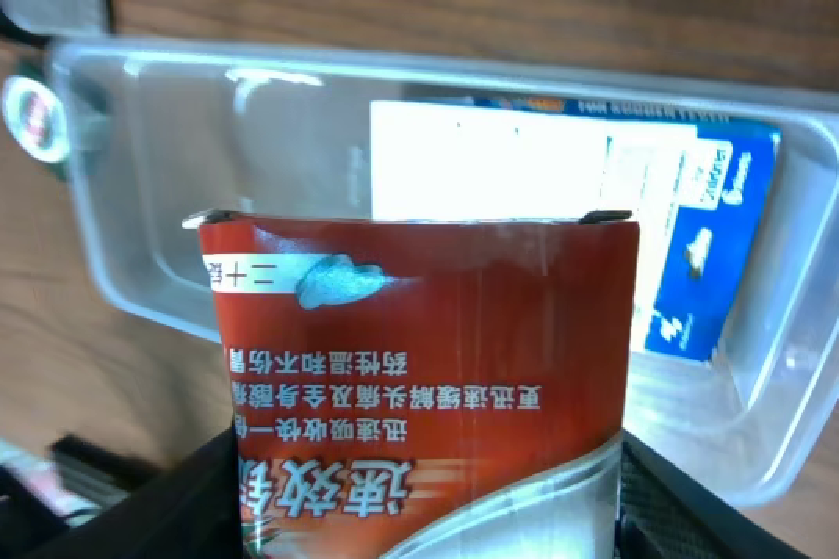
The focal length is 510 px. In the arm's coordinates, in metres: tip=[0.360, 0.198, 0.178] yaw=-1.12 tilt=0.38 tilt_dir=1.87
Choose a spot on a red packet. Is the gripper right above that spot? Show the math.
Red packet: pixel (426, 339)
Spot straight below the gripper: (426, 466)
Gap right in the image ≈ 0.004 m
Gap up in the image ≈ 0.033 m
Image right, in the arm's axes = (cos(yaw), sin(yaw)) = (cos(-1.12), sin(-1.12)) = (0.436, -0.900)
Image up, in the arm's axes = (-sin(yaw), cos(yaw)) = (0.900, 0.436)
Move = gap right · image right + gap up · image up = 0.004 · (0.436, -0.900) + 0.033 · (0.900, 0.436) = (0.031, 0.011) m
New position = tip + move = (0.360, 0.198) + (0.031, 0.011) = (0.391, 0.209) m
Distance to move = √(0.031² + 0.011²) = 0.033 m
Lined up (within 0.02 m)? 0.033 ≥ 0.02, so no
